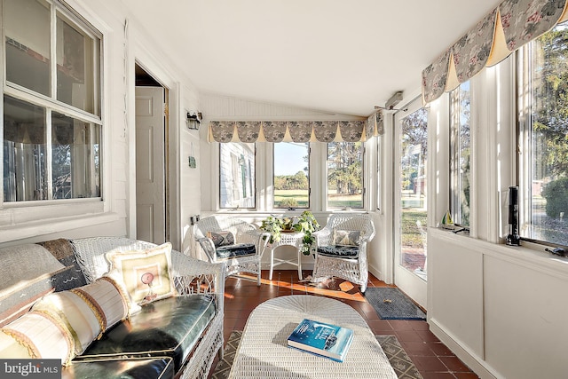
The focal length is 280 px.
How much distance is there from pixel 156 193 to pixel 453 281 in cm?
302

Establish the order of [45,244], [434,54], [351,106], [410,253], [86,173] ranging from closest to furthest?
[45,244] → [86,173] → [434,54] → [410,253] → [351,106]

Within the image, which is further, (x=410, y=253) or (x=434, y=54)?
(x=410, y=253)

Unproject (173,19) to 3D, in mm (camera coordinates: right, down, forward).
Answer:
(-925, -1427, 2307)

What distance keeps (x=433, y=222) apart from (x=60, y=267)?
2.68m

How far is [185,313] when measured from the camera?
158 centimetres

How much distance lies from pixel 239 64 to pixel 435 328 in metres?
3.18

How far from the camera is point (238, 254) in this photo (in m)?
3.33

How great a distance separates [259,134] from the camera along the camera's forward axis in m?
4.18

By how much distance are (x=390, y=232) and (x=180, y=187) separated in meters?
2.69

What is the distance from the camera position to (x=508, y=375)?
1587mm

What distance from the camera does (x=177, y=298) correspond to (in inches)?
70.9

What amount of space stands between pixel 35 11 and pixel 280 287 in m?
3.20

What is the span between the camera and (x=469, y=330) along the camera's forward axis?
193 cm

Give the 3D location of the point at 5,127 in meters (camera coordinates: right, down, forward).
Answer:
(-1.36, -0.30, 1.35)

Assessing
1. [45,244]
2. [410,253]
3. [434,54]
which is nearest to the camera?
[45,244]

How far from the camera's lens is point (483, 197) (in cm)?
187

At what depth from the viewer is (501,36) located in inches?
60.4

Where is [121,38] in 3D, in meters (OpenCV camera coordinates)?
(-1.30, -1.21, 2.20)

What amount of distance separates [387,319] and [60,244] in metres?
2.59

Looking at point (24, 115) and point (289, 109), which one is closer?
point (24, 115)

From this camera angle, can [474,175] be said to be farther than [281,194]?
No

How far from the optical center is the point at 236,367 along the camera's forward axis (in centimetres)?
123
